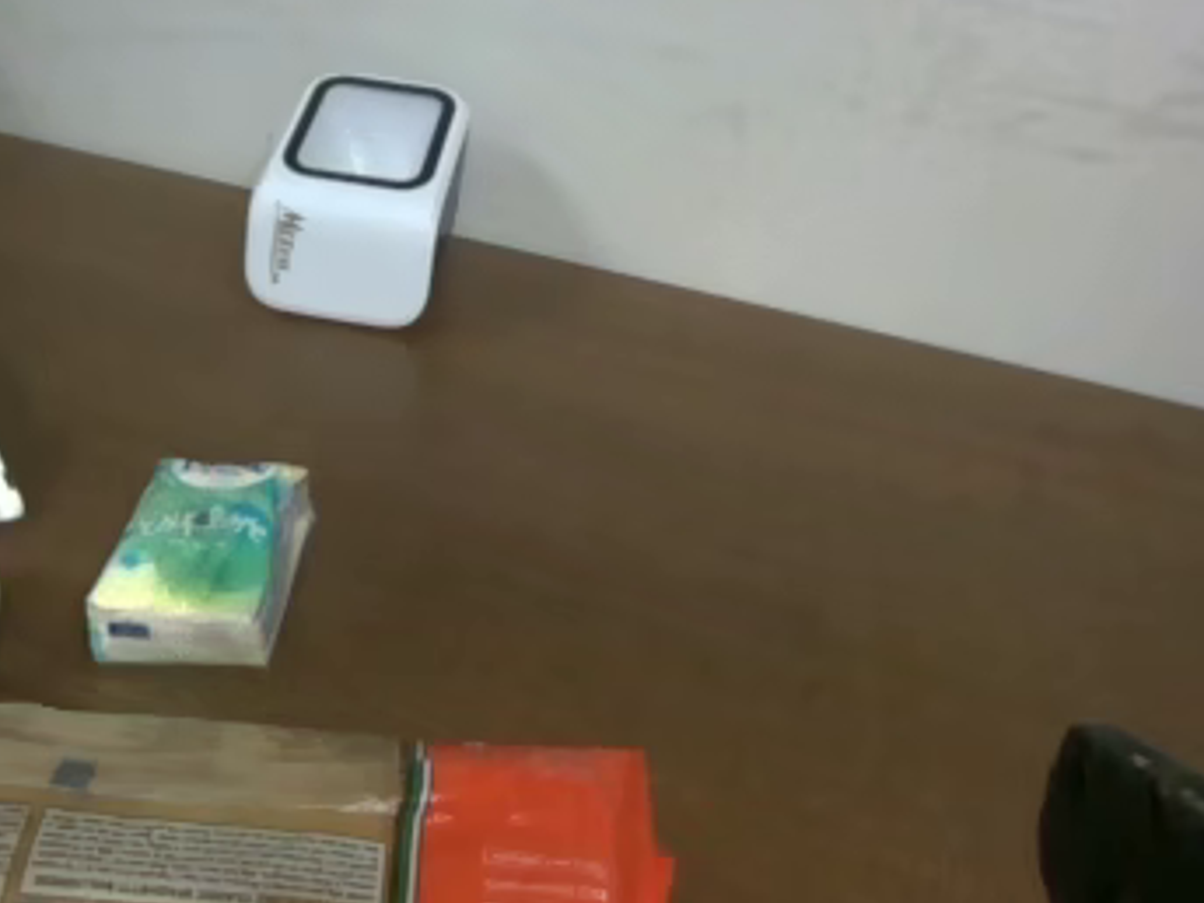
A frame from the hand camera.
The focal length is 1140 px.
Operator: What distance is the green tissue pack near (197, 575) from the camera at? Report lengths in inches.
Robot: The camera is 13.2 in from the green tissue pack near (197, 575).
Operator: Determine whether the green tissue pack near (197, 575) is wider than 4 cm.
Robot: Yes
